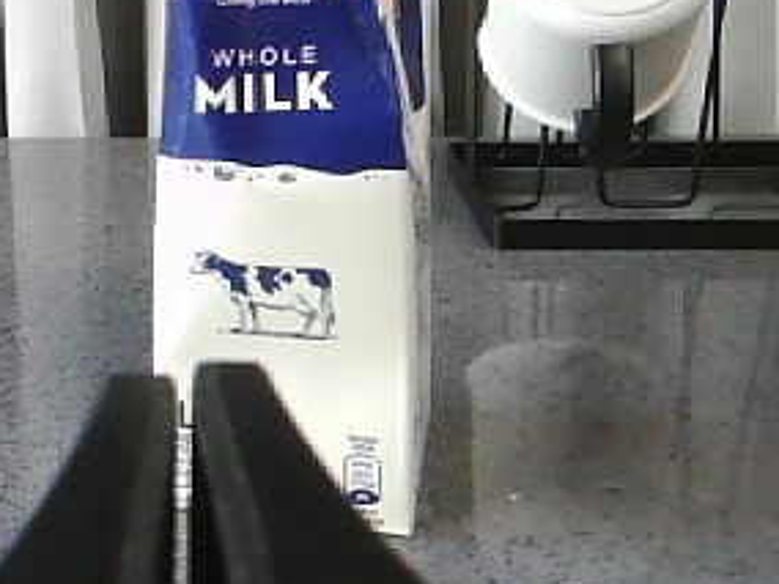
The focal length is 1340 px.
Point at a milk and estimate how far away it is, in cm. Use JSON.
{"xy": [300, 157], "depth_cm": 35.0}
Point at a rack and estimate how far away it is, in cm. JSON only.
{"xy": [744, 182], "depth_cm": 67.5}
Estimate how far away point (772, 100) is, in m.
0.71
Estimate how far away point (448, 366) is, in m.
0.49
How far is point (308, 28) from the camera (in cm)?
35.1
